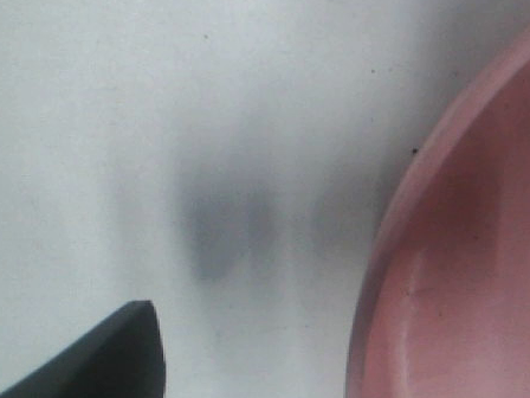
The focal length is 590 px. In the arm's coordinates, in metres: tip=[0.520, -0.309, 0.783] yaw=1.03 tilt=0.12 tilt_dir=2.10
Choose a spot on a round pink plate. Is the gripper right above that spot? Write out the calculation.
Round pink plate: pixel (381, 239)
Spot straight below the gripper: (338, 301)
Gap right in the image ≈ 0.009 m
Gap up in the image ≈ 0.015 m
Image right, in the arm's axes = (cos(yaw), sin(yaw)) = (cos(1.03), sin(1.03)) = (0.515, 0.857)
Image up, in the arm's axes = (-sin(yaw), cos(yaw)) = (-0.857, 0.515)
Move = gap right × image right + gap up × image up = 0.009 × (0.515, 0.857) + 0.015 × (-0.857, 0.515) = (-0.008, 0.015) m
Target = tip + move = (0.520, -0.309) + (-0.008, 0.015) = (0.512, -0.294) m
Distance to move = √((-0.008)² + 0.015²) = 0.017 m
Lined up (within 0.02 m)? 0.017 < 0.02, so yes
